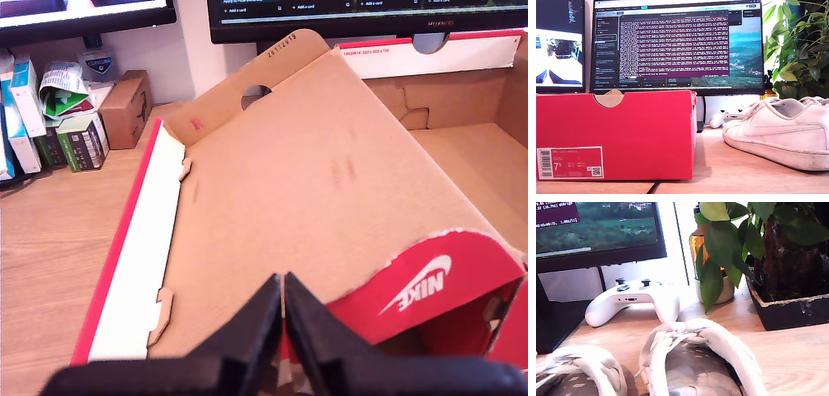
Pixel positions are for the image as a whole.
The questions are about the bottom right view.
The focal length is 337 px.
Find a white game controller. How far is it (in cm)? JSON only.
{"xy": [632, 298], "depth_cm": 53.2}
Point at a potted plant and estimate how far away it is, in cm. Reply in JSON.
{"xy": [799, 280], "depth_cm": 49.7}
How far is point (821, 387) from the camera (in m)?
0.339
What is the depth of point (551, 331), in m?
0.540
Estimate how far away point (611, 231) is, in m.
0.431
